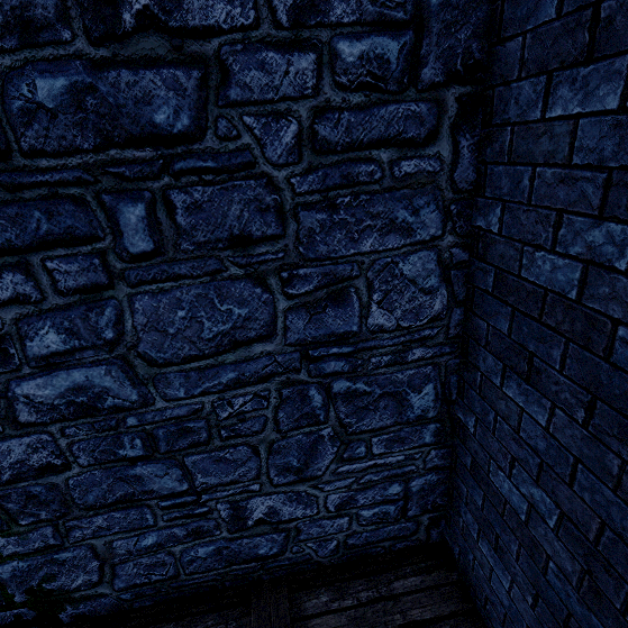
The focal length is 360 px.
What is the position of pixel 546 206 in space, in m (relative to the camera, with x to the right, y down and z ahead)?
(1.08, -0.51, 1.73)

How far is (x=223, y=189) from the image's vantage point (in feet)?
6.44

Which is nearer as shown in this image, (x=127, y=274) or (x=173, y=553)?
(x=127, y=274)

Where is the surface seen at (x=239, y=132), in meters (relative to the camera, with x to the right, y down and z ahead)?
(-0.39, -0.96, 1.87)

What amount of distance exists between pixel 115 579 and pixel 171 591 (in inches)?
20.3

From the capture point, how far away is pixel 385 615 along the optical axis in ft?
10.3

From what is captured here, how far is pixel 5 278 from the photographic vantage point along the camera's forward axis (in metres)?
1.93

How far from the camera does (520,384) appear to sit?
2122 millimetres

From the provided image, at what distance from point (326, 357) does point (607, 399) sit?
4.89ft

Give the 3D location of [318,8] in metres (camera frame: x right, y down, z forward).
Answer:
(0.02, -1.47, 1.72)

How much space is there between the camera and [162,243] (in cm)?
202

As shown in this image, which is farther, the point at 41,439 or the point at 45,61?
the point at 41,439

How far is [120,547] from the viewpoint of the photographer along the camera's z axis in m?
2.91

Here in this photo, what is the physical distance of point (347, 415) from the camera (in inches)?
109

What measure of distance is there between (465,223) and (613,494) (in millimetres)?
1558

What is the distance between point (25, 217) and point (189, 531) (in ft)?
8.68

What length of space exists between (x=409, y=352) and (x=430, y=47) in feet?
5.97

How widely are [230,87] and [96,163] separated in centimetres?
80

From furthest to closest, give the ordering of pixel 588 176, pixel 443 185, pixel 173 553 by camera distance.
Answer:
pixel 173 553 → pixel 443 185 → pixel 588 176

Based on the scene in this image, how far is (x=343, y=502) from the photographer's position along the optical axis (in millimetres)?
3159

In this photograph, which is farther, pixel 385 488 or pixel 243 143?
pixel 385 488

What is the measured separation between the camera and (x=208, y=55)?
1708 mm

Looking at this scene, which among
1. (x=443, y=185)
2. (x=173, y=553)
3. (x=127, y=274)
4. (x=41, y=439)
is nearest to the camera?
(x=127, y=274)
